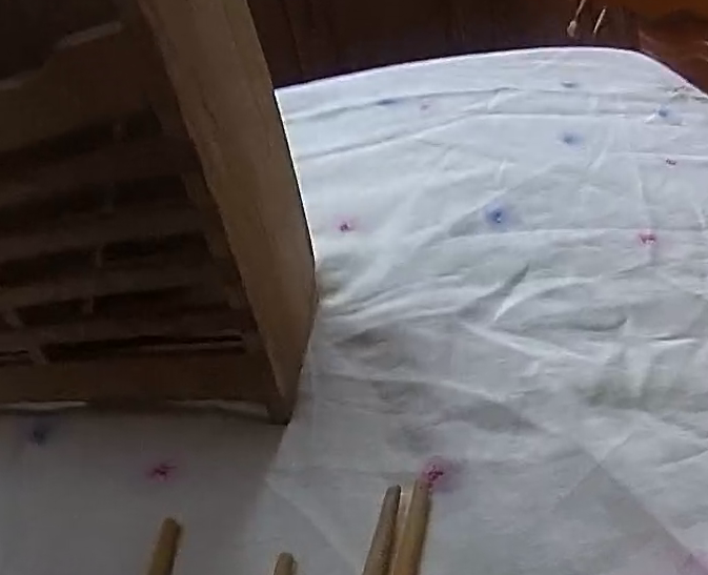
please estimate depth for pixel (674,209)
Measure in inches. 9.5
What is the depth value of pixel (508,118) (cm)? 31.4
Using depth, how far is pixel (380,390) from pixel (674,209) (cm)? 15.2
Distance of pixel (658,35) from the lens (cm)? 53.2
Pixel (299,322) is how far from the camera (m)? 0.193
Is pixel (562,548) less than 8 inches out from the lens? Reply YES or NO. YES
